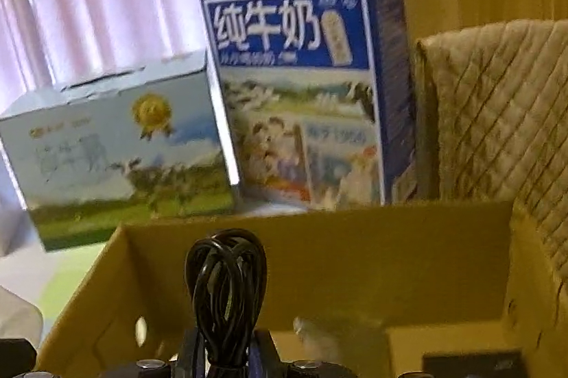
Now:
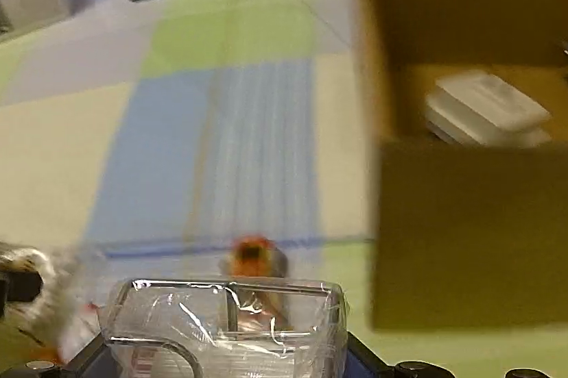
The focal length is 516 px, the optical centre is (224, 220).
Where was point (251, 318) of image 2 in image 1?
out of view
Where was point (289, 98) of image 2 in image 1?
hidden
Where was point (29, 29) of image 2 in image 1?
out of view
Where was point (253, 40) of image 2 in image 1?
hidden
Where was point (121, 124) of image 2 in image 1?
hidden
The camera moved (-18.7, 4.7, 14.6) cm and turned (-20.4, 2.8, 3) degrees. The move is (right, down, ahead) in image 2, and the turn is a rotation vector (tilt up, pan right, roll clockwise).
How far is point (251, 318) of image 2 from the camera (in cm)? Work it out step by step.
Match in image 1: out of view, so can't triangulate
Depth ≈ 13.3 cm
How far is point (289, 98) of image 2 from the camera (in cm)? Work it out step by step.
Match in image 1: hidden, so can't triangulate
Depth ≈ 35.4 cm
